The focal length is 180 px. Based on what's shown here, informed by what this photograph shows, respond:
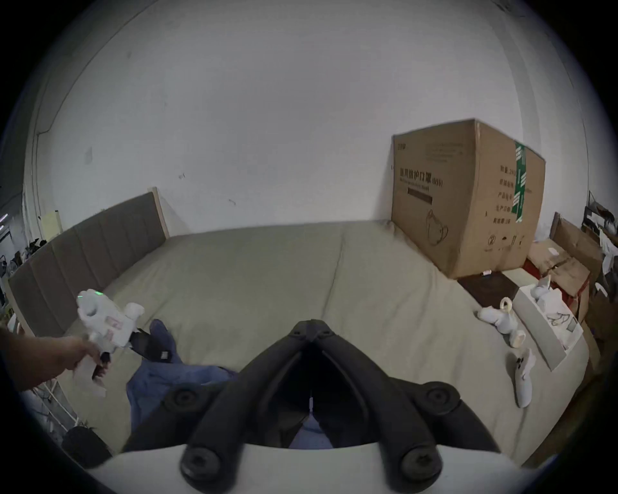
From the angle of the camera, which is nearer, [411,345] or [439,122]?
[411,345]

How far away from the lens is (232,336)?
354 mm

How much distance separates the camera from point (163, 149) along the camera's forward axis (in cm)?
82.7

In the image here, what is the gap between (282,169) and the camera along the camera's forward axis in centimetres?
91.2

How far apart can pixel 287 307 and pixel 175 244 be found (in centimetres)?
89.9

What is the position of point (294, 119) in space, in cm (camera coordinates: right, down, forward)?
(-7.2, -66.1, 79.4)

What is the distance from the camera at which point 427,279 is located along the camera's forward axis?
483mm

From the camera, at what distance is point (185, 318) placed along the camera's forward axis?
39.6 cm

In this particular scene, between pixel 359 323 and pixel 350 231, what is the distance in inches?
21.83

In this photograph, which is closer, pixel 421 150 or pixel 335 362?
pixel 335 362

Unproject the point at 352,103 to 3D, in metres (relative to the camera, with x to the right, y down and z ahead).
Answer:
(0.229, -0.749, 0.741)

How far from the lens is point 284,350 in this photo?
7.8cm

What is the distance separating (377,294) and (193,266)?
687 millimetres

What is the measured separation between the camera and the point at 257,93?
0.72 metres

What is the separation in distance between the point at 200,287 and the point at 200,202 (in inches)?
27.44

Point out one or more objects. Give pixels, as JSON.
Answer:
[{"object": "shirt", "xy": [157, 377]}, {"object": "padded headboard", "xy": [84, 250]}, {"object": "shallow white box", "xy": [549, 327]}]

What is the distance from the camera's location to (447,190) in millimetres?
468

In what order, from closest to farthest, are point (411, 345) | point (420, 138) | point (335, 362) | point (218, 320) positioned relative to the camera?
point (335, 362), point (411, 345), point (218, 320), point (420, 138)
